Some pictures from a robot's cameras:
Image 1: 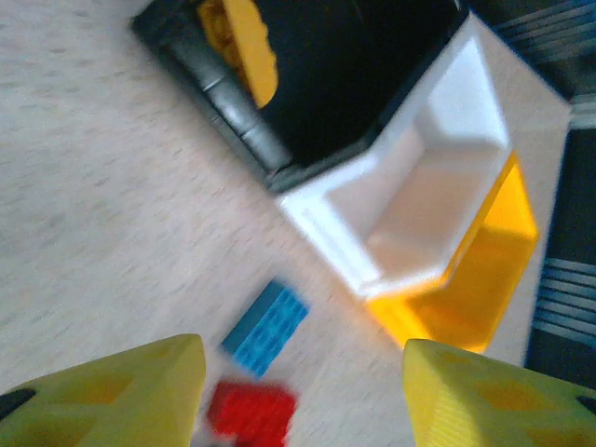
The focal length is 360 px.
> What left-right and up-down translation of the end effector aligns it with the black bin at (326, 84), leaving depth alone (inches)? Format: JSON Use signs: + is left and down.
{"left_in": -0.6, "down_in": -1.6}
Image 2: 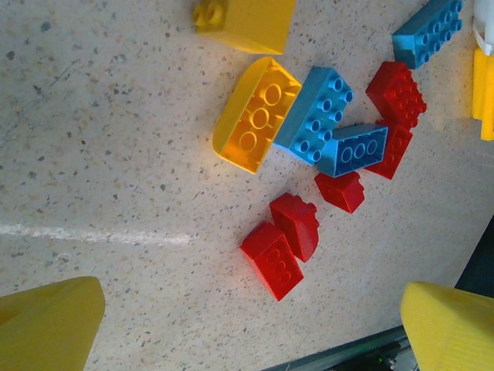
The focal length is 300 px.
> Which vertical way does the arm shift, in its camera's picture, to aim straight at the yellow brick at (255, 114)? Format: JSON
{"estimate": "up"}
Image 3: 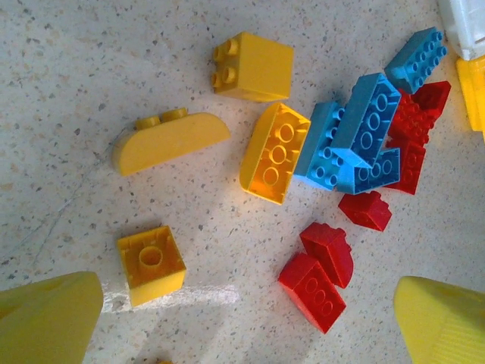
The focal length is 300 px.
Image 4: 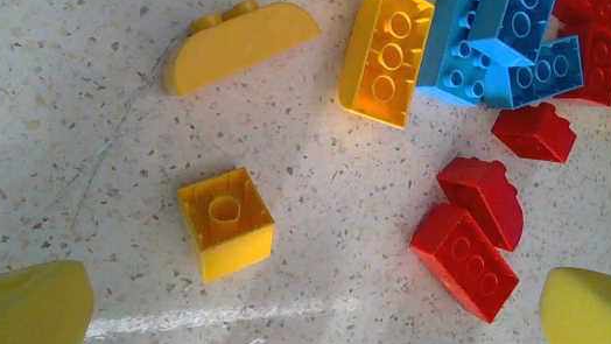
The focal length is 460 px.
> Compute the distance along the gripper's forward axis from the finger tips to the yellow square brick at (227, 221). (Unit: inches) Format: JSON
{"estimate_in": 3.0}
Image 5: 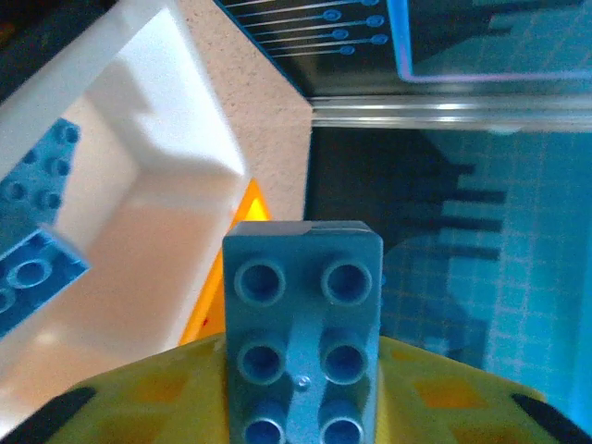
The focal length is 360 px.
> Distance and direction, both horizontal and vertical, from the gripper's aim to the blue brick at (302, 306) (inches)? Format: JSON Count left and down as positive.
{"left_in": 0.0, "down_in": -0.9}
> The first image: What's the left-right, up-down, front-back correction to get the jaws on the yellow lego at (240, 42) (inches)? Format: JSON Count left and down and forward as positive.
{"left_in": 1.4, "down_in": -2.8, "forward_in": 6.1}
